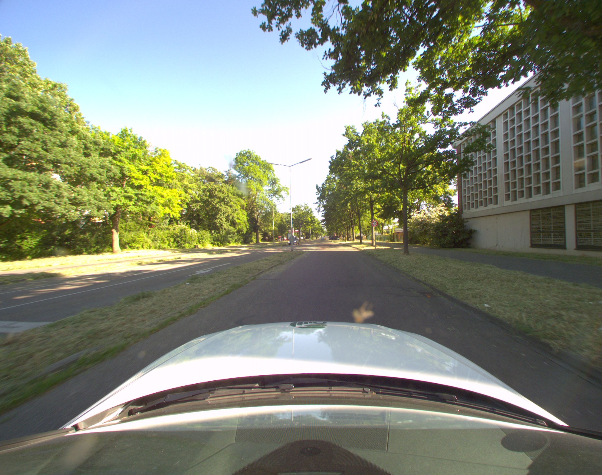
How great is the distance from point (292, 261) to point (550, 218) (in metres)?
14.9

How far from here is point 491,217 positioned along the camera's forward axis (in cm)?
1738

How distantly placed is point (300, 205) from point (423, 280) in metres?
72.3

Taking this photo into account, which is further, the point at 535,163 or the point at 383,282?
the point at 535,163

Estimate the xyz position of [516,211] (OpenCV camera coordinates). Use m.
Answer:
(14.05, -1.63, 15.00)

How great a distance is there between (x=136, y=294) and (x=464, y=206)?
2471 cm

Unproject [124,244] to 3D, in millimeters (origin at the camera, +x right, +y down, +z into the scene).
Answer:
(-23101, 1083, 28768)

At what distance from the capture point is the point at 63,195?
14362 mm

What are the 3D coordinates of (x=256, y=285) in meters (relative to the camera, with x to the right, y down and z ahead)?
(-1.55, 1.55, 7.14)

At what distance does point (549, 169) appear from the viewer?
12.5 m

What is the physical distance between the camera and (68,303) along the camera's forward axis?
5.79m

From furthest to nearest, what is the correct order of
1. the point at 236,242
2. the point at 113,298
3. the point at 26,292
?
the point at 236,242
the point at 26,292
the point at 113,298

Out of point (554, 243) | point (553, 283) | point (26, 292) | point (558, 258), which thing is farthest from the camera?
point (554, 243)

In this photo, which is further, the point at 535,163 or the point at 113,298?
the point at 535,163

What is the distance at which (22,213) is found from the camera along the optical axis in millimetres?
13226

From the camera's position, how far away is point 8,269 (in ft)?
43.3

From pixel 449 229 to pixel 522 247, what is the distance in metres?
5.86

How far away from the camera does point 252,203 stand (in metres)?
55.5

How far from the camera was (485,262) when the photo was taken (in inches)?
401

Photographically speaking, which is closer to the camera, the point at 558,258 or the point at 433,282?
the point at 433,282

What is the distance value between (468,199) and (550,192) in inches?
312

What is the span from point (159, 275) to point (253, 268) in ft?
14.5

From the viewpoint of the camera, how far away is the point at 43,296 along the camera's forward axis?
6970 mm
